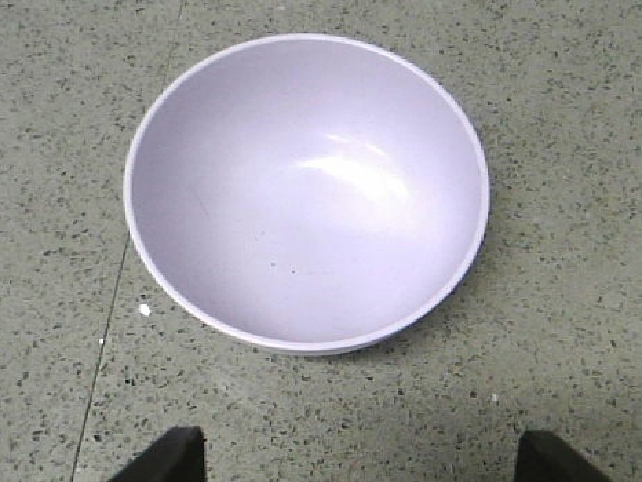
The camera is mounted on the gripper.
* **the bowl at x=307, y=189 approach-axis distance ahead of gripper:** 19.9 centimetres
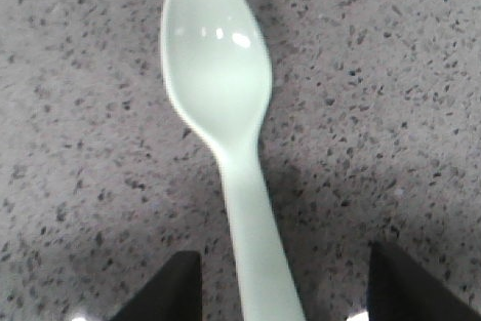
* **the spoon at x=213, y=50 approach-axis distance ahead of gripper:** 5.4 centimetres
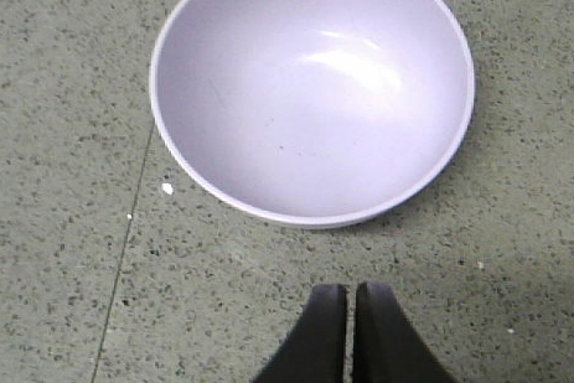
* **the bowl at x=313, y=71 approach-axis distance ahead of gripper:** 20.1 centimetres
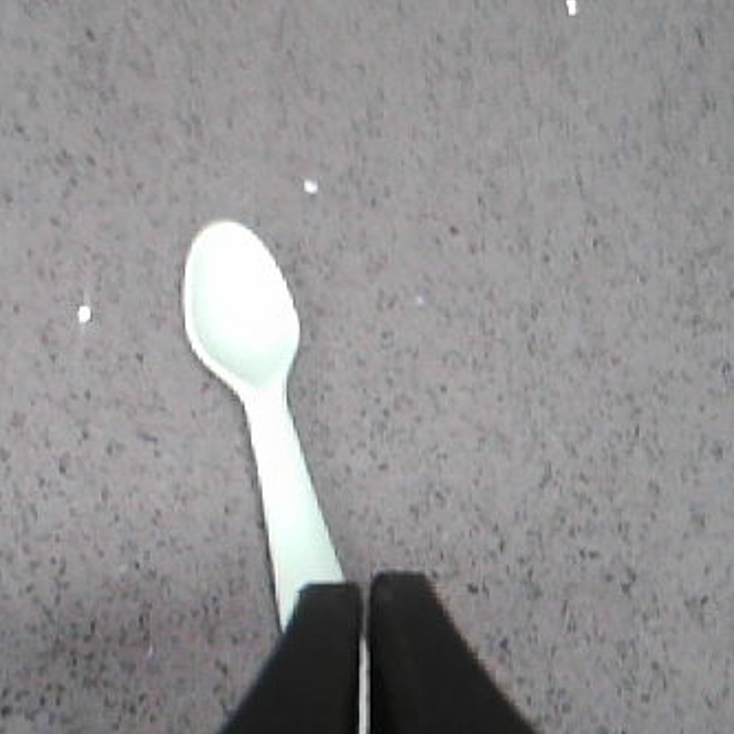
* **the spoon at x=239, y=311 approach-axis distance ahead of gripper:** 20.0 centimetres
